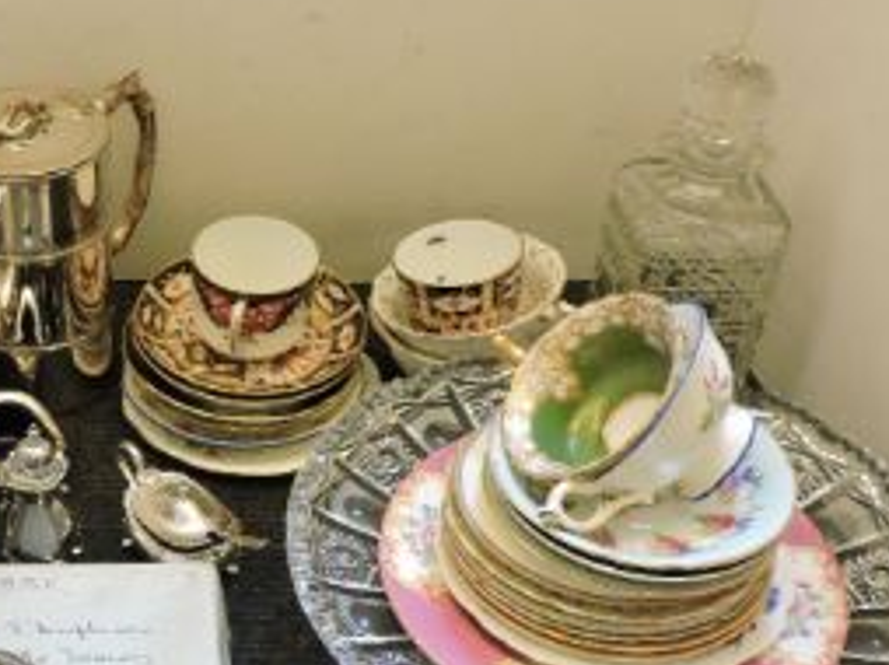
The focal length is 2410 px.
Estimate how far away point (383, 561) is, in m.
1.145
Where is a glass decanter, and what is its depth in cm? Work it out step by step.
Pixel: (705, 208)
Edges: (719, 54), (736, 376)
Size in the image = sqrt((736 - 719)**2 + (376 - 54)**2) = 322 px
Physical size ~ 16.9 cm
Depth = focal length * physical size / size in the image = 2410 * 16.9 / 322 = 126.5 cm
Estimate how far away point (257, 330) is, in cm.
124.4
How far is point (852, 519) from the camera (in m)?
1.163
